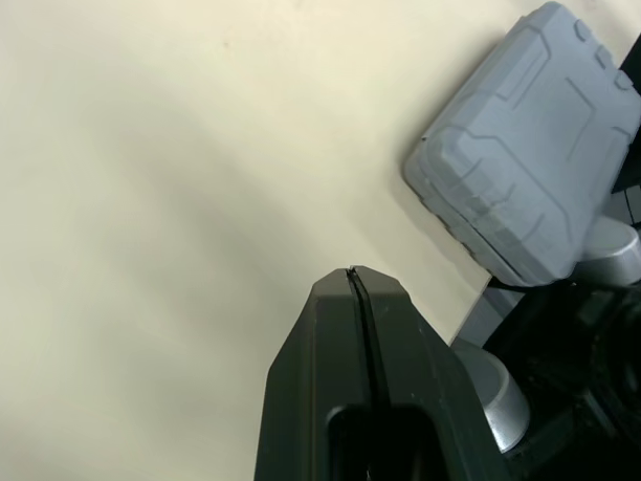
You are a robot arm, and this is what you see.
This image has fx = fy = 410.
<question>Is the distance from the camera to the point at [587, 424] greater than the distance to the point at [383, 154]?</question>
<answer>yes</answer>
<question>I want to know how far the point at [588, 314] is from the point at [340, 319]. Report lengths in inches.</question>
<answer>15.3 inches</answer>
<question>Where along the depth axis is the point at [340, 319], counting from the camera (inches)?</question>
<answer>2.7 inches</answer>
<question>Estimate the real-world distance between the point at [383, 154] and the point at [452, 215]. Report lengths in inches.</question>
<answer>2.2 inches</answer>
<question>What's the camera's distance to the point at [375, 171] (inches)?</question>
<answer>9.8 inches</answer>
